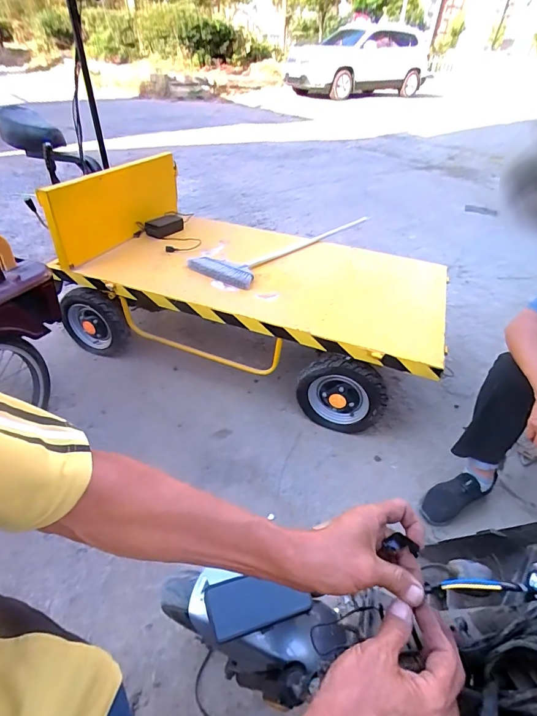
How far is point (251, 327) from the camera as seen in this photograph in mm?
1259

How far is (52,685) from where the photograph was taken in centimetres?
32.8

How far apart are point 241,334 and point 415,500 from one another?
0.957m

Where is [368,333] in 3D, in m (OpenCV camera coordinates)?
(0.400, -0.099, 1.522)

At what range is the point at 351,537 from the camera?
1.188ft

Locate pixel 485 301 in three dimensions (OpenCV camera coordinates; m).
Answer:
(1.149, -0.298, 2.023)

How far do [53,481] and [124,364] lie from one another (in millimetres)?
1280

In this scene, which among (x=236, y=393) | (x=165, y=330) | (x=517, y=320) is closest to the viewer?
(x=517, y=320)

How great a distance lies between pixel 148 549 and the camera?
0.371m

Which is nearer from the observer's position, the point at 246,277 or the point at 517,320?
the point at 517,320

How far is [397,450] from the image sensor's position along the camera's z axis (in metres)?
1.336

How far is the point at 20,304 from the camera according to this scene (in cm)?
103.2

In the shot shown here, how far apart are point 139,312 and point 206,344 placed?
32.5cm

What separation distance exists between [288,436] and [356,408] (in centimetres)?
25.6

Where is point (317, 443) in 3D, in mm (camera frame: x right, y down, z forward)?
(174, 301, 1342)

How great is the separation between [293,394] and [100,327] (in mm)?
808

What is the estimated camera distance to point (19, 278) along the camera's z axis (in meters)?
1.042

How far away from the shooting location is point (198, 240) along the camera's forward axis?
5.297 ft

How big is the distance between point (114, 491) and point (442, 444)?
4.230ft

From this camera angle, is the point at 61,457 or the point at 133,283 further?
the point at 133,283

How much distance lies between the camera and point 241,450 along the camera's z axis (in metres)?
1.324

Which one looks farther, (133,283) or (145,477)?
(133,283)

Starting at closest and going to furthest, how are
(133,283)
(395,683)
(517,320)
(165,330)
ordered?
(395,683)
(517,320)
(133,283)
(165,330)
